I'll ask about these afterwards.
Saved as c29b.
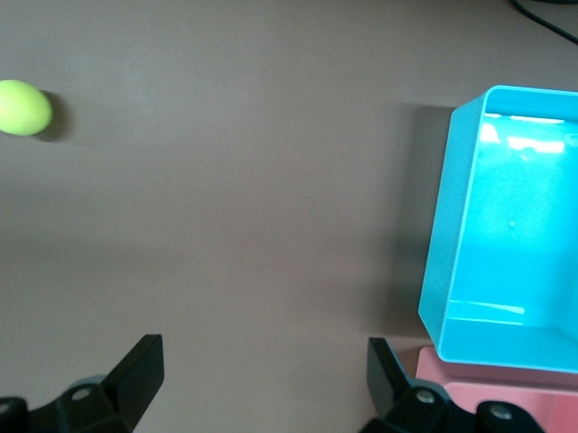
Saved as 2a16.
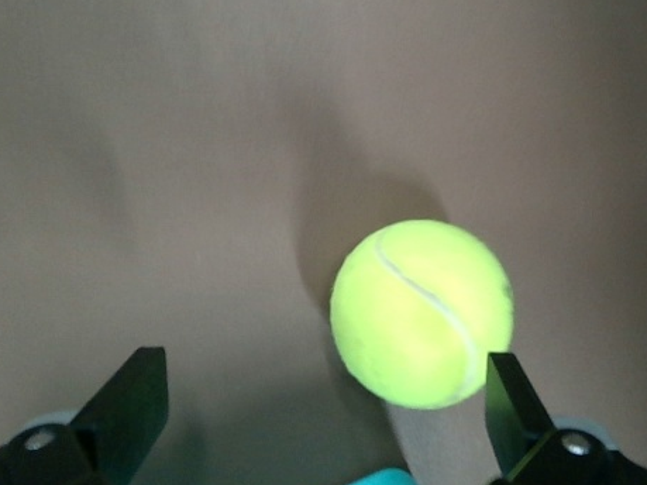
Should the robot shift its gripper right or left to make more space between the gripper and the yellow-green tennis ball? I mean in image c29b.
right

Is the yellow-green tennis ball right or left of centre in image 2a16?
right

